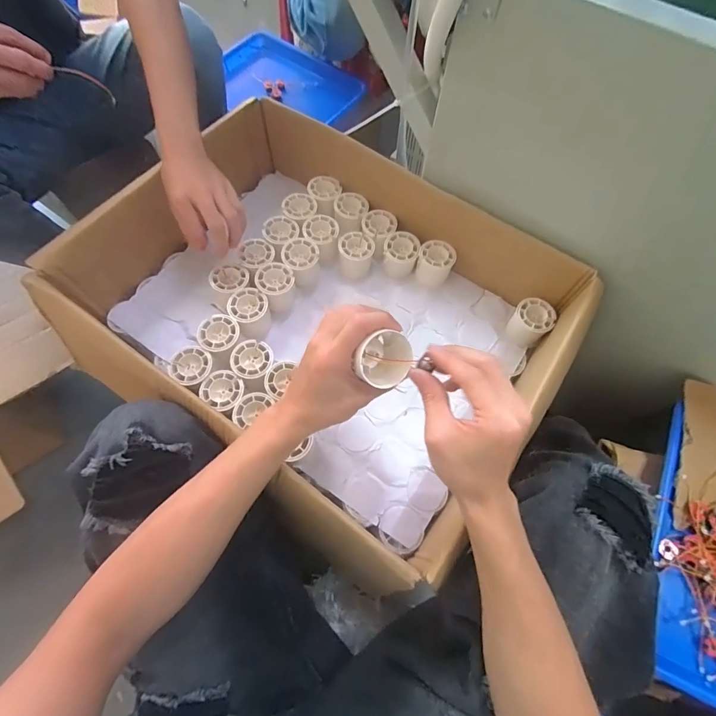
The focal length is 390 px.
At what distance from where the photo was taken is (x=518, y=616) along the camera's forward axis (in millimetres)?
294

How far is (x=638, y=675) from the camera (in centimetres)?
33.0

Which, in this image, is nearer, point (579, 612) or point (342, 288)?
point (579, 612)

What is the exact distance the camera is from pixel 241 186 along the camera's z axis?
687 mm

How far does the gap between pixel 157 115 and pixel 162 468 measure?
17.21 inches

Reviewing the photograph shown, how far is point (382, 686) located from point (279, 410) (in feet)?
0.952

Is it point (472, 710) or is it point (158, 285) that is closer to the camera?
point (472, 710)

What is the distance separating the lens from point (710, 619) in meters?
0.427

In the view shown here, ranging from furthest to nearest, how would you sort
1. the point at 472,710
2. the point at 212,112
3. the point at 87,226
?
the point at 212,112
the point at 87,226
the point at 472,710

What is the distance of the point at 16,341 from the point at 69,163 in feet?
1.252

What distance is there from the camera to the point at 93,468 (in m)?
0.360

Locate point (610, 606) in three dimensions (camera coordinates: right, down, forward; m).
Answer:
(0.220, 0.217, 0.340)

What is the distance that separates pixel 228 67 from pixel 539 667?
3.876ft

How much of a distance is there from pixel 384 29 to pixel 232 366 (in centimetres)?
44.0

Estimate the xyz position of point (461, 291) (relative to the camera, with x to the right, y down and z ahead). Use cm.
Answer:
(16.4, -10.6, 61.7)

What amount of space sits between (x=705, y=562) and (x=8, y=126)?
122.7 centimetres

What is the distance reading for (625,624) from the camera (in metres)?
0.336

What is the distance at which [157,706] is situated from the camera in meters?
0.364

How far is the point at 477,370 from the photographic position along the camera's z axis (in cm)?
28.9

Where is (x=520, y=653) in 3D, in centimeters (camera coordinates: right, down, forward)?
(12.5, 22.8, 30.1)

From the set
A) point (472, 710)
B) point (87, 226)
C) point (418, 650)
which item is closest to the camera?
point (472, 710)

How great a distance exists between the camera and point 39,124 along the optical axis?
722 mm
